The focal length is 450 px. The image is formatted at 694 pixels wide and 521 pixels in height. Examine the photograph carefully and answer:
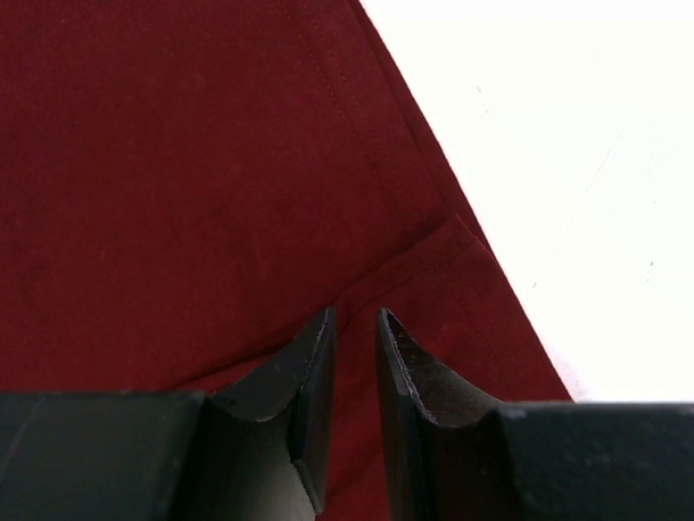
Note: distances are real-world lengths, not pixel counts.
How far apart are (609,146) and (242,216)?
0.479ft

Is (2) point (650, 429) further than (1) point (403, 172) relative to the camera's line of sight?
No

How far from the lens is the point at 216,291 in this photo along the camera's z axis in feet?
0.599

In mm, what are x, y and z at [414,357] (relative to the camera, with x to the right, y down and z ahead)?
(15, 22, 99)

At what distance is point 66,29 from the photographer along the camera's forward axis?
0.165 metres

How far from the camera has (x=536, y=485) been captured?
1.16 inches

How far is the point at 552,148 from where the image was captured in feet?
0.563

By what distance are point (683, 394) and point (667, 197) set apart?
8.8 centimetres

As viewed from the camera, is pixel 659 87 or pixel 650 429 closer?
pixel 650 429

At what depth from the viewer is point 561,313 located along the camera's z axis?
0.604ft

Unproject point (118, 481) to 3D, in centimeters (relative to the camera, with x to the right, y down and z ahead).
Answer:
(-1.6, 1.5, 3.1)

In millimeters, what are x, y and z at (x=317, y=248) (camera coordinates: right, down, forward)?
(-12, -5, 180)

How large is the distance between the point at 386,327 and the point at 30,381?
6.39 inches

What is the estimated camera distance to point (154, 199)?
0.577 ft

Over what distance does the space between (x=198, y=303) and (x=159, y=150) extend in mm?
61

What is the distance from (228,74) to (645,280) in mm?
186

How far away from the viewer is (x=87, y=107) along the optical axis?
0.169 m

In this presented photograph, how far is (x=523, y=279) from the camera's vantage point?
182 mm

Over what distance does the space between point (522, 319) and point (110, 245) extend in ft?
0.553

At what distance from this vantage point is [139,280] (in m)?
0.181
